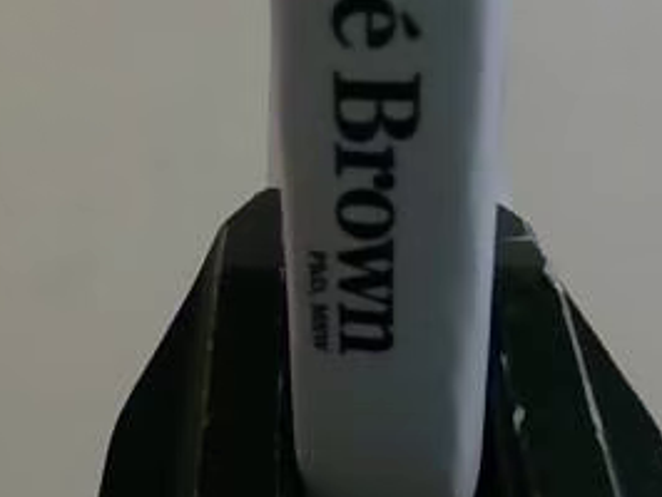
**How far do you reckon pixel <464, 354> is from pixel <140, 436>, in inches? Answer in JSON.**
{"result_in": 0.9}

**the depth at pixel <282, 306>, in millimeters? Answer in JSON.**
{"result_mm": 81}

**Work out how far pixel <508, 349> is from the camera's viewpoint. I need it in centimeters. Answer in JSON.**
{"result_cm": 7.9}

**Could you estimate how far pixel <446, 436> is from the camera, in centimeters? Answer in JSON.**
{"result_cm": 7.0}

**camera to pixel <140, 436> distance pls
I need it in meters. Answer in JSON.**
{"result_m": 0.073}

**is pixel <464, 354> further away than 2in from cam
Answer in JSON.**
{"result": true}

